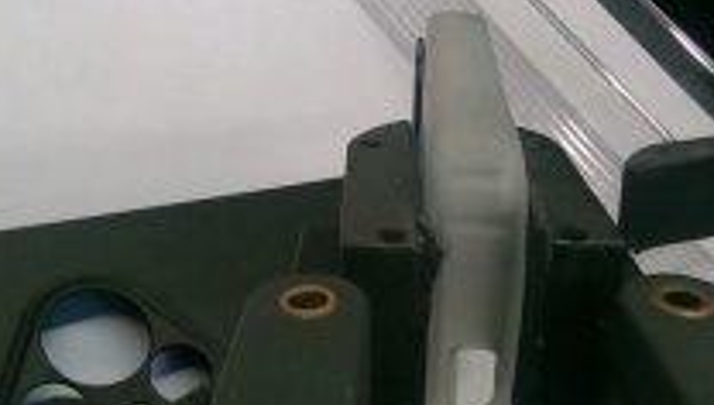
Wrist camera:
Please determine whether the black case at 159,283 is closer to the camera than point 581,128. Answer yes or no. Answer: yes
